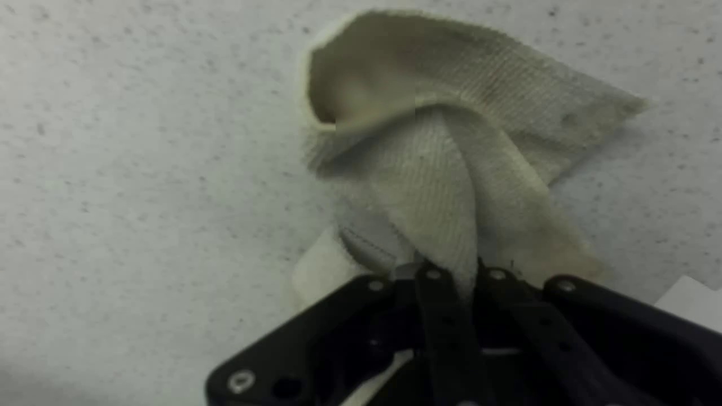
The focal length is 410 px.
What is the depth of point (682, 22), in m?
0.133
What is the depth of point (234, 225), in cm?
17.8
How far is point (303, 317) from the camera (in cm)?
10.6
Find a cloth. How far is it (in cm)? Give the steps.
Location: (452, 119)
Endpoints: (465, 296), (477, 25)
Size in pixels = √((477 - 465)² + (296 - 25)²) = 271 px
Physical size ≈ 8.8 cm
Distance = focal length · physical size / size in pixels = 410 · 8.8 / 271 = 13.3 cm
